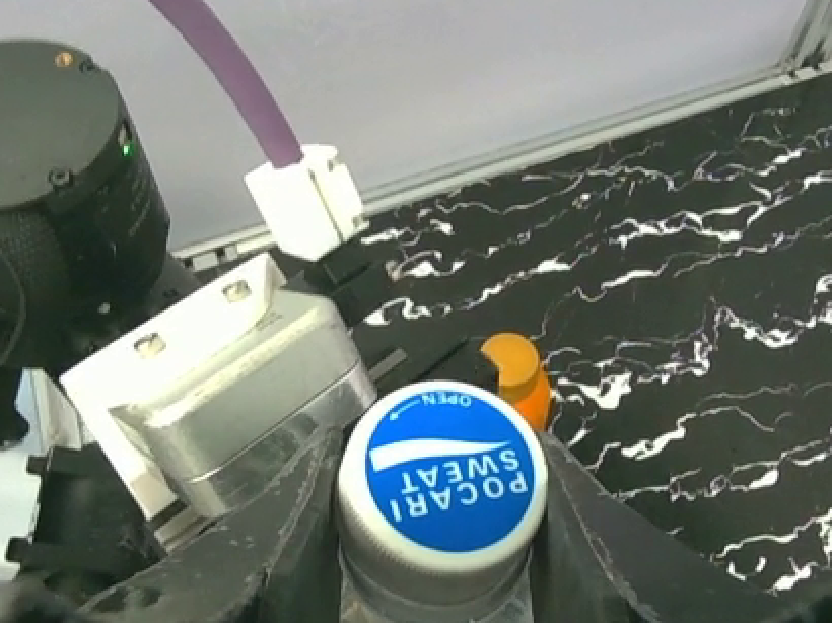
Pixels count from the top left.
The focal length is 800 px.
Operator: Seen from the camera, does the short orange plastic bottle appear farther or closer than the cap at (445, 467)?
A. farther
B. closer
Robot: A. farther
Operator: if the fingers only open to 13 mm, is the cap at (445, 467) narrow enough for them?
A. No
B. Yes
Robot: A. No
